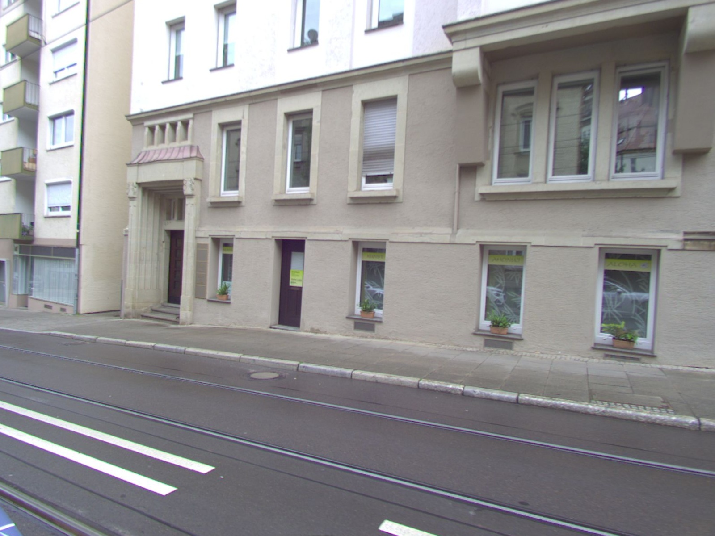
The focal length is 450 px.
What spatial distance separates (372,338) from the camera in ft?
32.3

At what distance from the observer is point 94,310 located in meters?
16.1

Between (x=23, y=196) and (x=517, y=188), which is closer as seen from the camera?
(x=517, y=188)

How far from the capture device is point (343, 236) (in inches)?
404

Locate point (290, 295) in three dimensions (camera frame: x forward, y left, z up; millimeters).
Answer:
(11428, 1736, -689)

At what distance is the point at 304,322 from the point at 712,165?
26.5 ft

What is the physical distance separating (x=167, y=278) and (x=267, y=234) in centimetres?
521

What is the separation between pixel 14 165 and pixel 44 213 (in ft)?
8.26

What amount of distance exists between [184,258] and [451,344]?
923cm

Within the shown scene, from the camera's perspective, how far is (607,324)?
807 centimetres

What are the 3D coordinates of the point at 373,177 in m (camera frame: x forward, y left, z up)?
(10.36, -0.35, 2.02)

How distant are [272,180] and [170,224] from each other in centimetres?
476

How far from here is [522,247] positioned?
8920 mm

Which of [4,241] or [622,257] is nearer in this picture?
[622,257]

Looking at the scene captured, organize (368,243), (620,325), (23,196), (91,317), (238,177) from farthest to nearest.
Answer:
1. (23,196)
2. (91,317)
3. (238,177)
4. (368,243)
5. (620,325)

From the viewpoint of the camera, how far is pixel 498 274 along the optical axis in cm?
933

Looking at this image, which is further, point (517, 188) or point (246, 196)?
point (246, 196)

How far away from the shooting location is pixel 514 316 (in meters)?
9.19

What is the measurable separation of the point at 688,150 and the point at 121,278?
1758 cm

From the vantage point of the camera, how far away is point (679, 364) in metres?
7.47

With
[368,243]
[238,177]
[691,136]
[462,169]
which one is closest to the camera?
[691,136]

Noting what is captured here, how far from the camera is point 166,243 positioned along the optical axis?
14309mm

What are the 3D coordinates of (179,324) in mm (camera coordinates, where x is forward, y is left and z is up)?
(12598, 5176, -1581)
